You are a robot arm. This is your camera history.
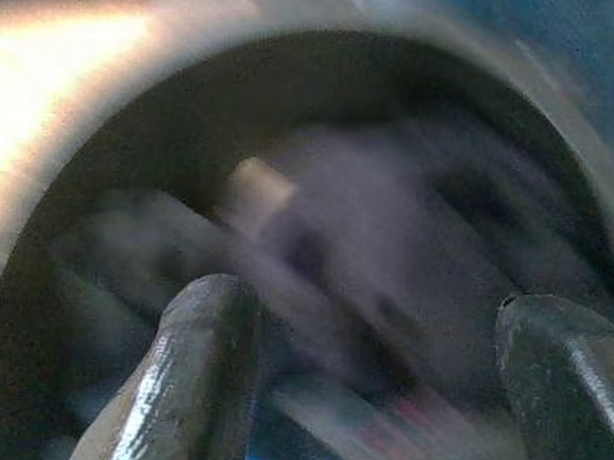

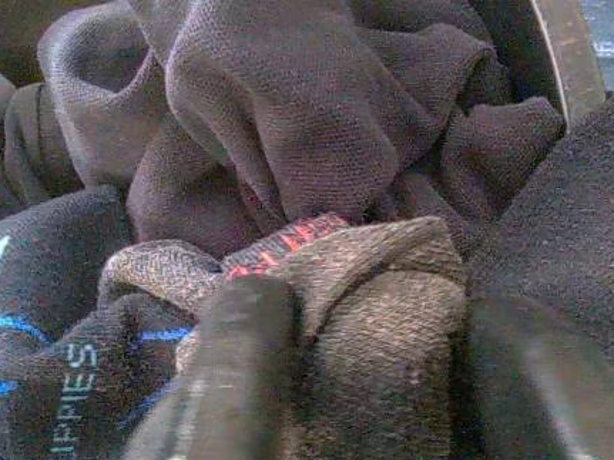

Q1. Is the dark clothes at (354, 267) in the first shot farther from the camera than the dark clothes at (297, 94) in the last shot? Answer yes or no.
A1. yes

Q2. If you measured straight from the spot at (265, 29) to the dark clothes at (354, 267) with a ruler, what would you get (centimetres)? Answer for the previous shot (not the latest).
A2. 12.1 cm

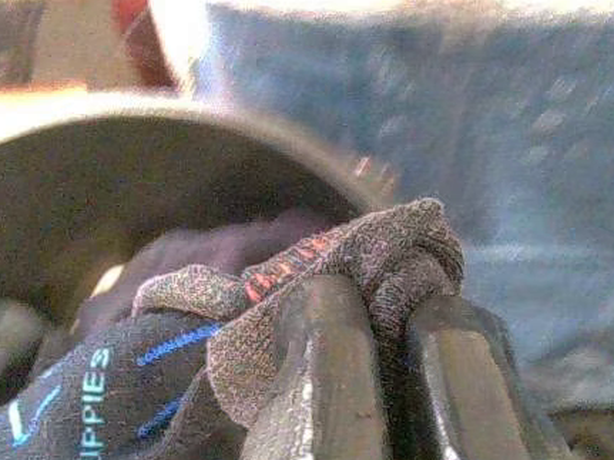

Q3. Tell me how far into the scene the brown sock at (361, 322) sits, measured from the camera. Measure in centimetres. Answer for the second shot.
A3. 9.1 cm

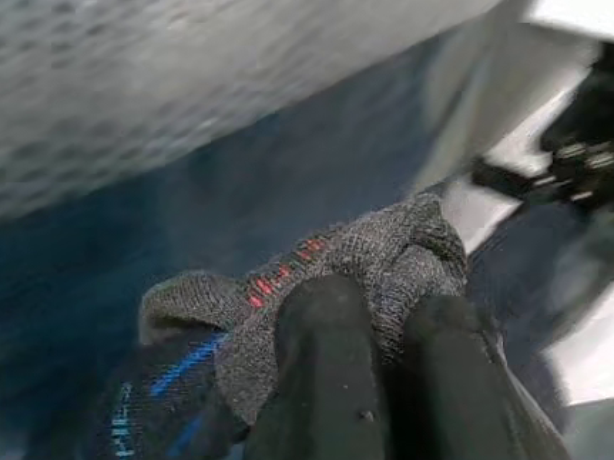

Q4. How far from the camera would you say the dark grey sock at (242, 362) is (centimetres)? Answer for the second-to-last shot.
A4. 10.2 cm

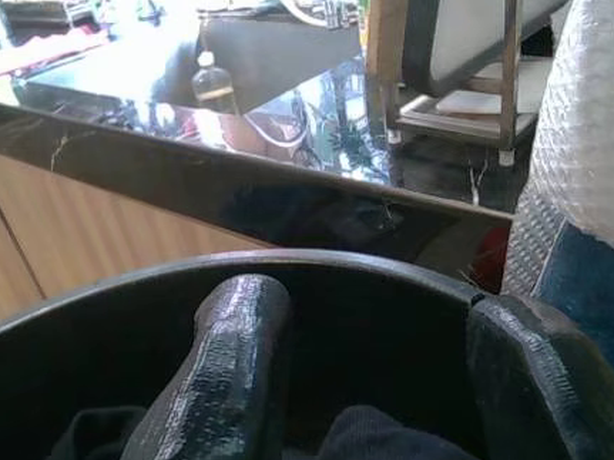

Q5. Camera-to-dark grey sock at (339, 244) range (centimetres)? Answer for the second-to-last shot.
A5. 10.3 cm

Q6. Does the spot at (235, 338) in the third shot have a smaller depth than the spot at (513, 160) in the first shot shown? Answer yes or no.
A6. yes

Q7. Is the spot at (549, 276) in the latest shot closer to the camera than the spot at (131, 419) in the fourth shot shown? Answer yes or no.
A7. no

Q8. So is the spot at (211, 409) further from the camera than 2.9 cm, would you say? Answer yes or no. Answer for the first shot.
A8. yes

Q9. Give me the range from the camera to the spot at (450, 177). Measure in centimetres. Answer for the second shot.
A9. 14.0 cm

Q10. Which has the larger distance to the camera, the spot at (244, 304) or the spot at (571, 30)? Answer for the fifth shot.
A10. the spot at (571, 30)

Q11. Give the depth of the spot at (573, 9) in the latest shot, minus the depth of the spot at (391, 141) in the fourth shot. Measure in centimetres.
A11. -9.0 cm

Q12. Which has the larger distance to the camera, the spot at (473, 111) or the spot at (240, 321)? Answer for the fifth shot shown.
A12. the spot at (473, 111)

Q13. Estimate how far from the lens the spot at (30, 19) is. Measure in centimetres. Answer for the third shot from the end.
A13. 44.0 cm

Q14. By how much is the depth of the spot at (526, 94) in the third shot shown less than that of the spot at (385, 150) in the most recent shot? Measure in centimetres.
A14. 16.6 cm

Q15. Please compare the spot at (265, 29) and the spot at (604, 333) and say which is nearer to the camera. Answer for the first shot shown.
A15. the spot at (604, 333)

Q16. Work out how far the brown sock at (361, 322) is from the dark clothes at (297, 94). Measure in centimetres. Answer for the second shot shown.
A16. 5.2 cm

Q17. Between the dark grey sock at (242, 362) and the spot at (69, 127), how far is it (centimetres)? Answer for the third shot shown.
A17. 19.8 cm

